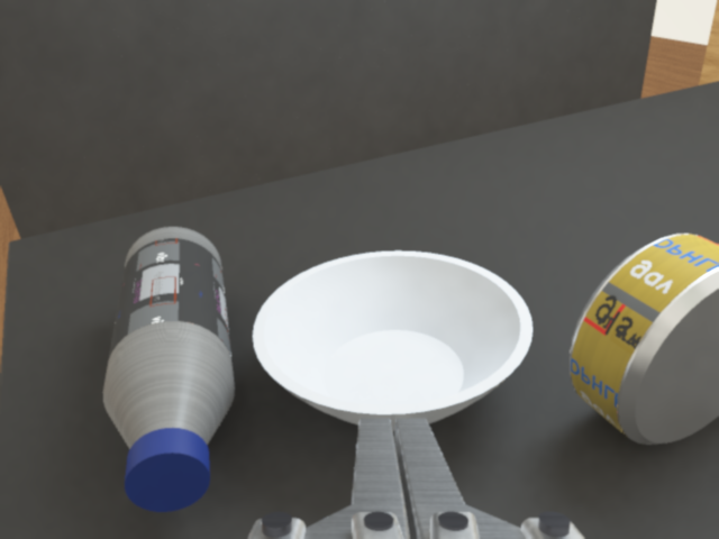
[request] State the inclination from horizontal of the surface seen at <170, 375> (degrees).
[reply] 26 deg.
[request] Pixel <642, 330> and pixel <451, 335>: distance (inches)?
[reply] 4 in.
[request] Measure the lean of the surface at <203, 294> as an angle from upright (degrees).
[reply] 45 deg.
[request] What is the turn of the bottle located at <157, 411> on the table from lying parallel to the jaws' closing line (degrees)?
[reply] 77 deg.
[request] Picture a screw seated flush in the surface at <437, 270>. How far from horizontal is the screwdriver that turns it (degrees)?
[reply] 31 deg.
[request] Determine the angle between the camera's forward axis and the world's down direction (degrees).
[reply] 60 deg.
